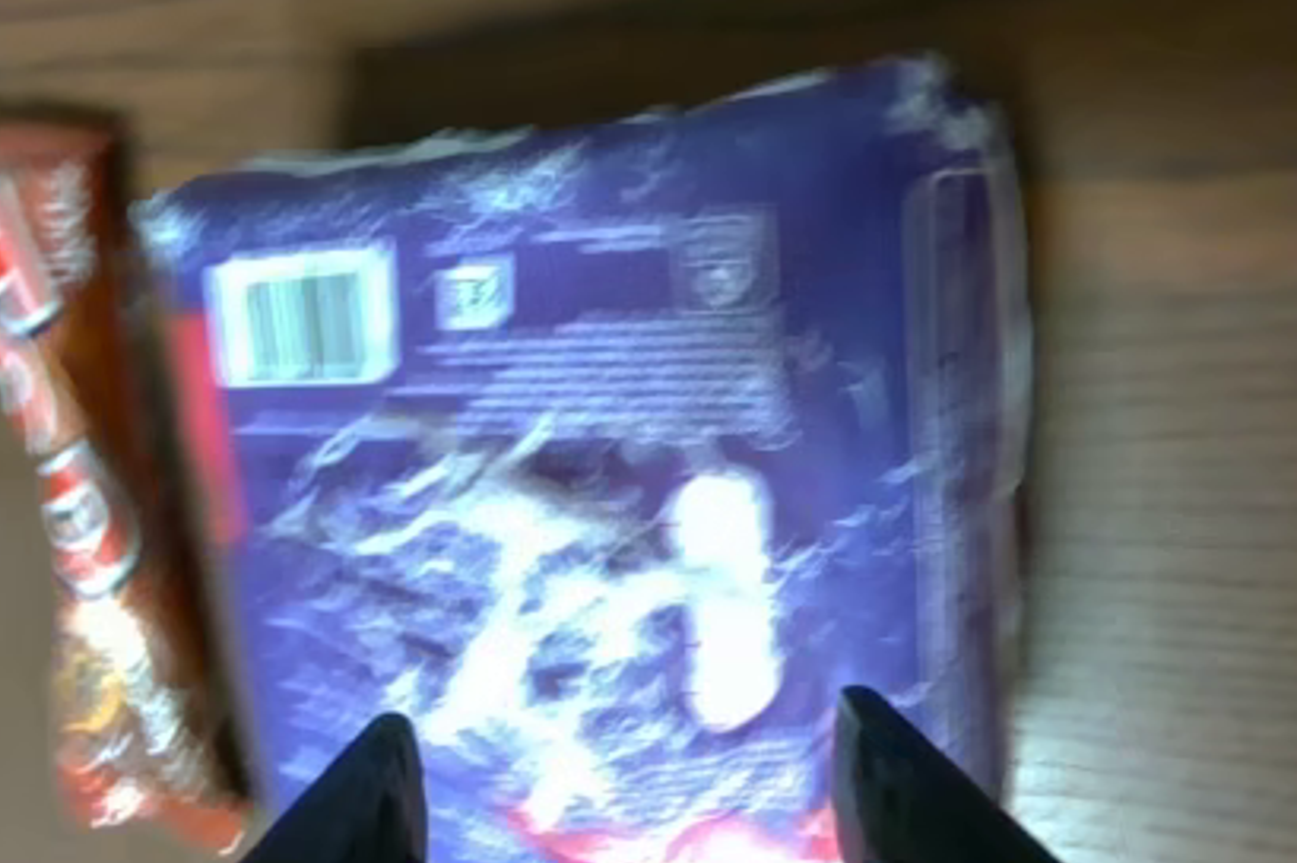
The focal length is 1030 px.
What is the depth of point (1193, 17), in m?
0.14
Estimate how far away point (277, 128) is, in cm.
21.1
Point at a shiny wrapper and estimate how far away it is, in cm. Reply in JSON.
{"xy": [20, 230], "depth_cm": 21.5}
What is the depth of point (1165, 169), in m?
0.15
